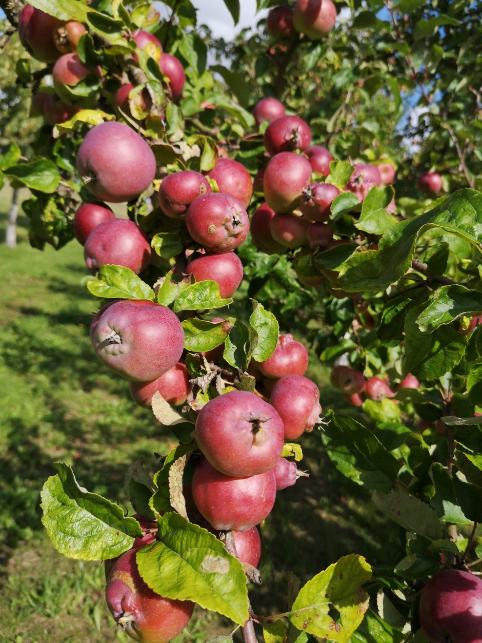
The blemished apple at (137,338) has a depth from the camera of 41.5 centimeters.
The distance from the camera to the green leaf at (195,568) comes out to 37.5 centimeters.
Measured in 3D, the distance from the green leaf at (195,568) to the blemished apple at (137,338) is 15.3 centimeters.
